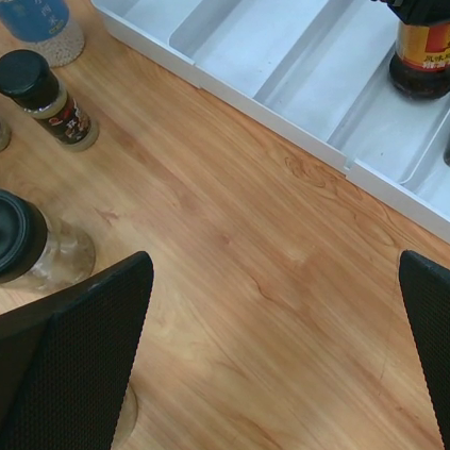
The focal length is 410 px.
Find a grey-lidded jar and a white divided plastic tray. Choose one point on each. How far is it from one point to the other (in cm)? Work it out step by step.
Grey-lidded jar: at (22, 76), depth ≈ 30.2 cm
White divided plastic tray: at (270, 32), depth ≈ 43.9 cm
Offset in the image plane ≈ 20.2 cm
Depth offset = 43.9 − 30.2 = 13.7 cm
Total distance = √(offset in the image plane² + depth offset²) = √(20.2² + 13.7²) = 24.4 cm
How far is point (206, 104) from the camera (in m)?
0.418
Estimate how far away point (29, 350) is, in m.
0.076
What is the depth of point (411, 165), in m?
0.400
